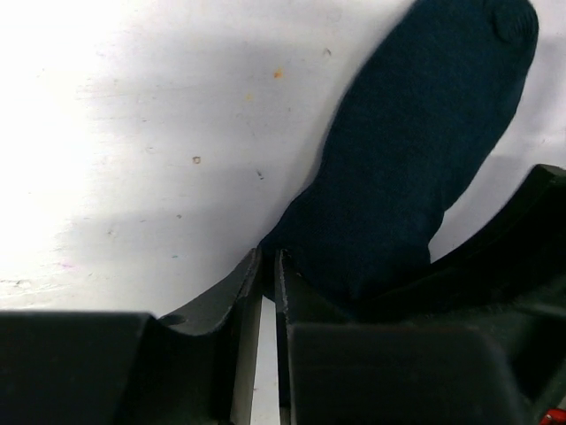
The left-right offset of the sock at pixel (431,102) with respect to the end effector is sixty-eight millimetres right.
The gripper's remaining advance to be level with the sock is forty-nine millimetres.
